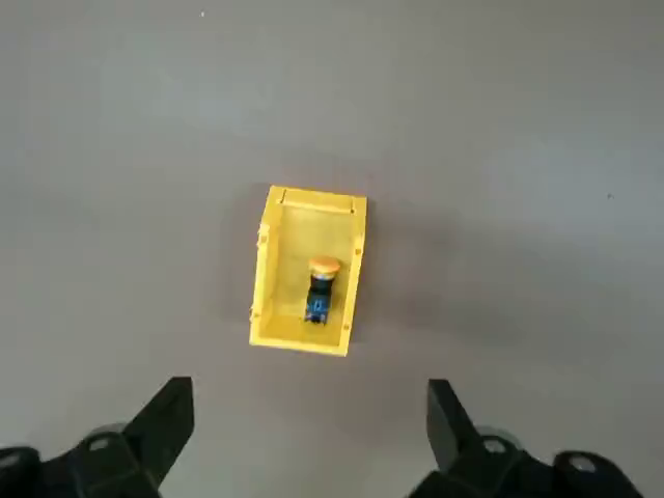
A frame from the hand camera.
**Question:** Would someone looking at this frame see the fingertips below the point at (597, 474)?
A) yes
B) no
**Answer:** B) no

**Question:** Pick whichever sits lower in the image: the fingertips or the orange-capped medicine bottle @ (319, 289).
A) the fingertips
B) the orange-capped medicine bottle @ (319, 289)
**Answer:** A) the fingertips

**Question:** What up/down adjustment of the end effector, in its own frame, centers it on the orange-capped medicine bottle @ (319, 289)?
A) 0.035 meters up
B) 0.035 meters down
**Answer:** B) 0.035 meters down

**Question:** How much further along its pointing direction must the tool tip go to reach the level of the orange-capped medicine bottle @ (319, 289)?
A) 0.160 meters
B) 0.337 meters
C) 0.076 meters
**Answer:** B) 0.337 meters

